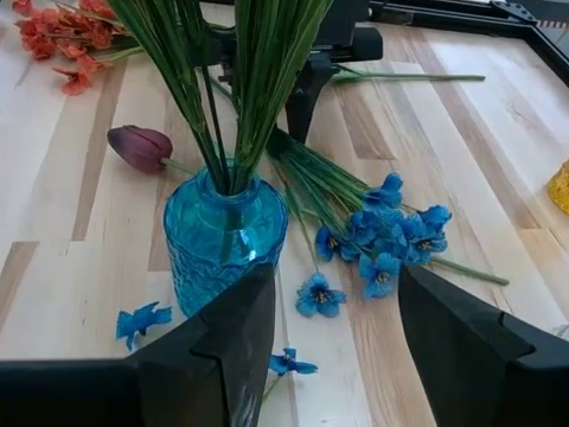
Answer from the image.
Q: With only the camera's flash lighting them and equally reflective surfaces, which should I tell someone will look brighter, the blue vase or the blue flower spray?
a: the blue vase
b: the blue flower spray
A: a
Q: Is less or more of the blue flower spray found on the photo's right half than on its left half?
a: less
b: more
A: b
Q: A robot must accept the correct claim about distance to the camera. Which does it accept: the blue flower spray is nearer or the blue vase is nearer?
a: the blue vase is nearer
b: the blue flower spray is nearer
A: a
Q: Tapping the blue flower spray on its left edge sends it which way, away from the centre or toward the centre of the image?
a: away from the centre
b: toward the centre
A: a
